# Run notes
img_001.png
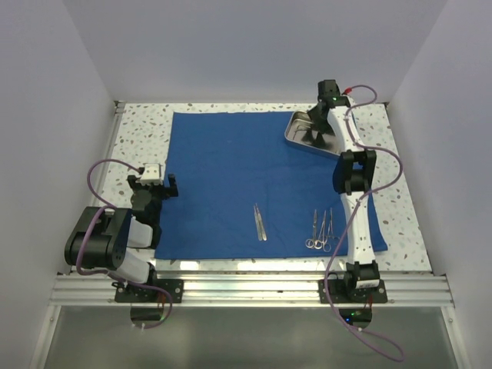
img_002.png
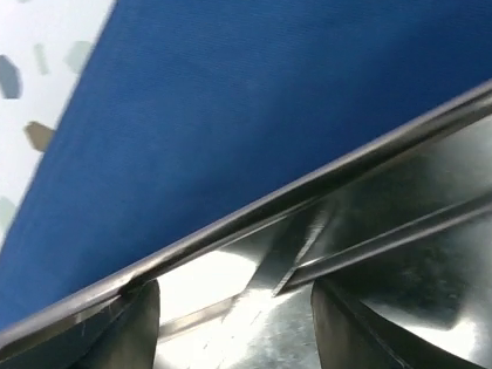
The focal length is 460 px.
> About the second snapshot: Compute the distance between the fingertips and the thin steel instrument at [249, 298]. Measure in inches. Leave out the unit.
0.3
